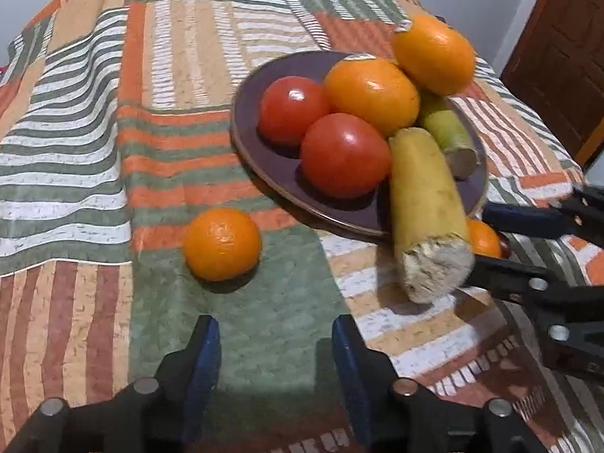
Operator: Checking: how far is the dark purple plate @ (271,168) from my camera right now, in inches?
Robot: about 7.5 inches
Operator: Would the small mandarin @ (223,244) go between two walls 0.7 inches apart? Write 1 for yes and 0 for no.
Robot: 0
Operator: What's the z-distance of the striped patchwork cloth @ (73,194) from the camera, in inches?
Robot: about 7.0 inches
